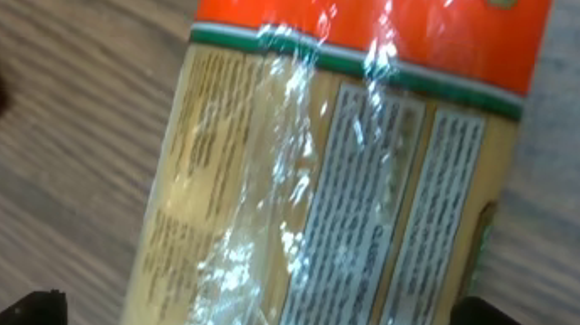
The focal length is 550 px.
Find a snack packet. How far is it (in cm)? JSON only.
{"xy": [375, 7], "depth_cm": 11.7}
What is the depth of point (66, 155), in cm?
18.3
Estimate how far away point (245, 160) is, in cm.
12.8
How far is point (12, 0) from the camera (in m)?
0.194
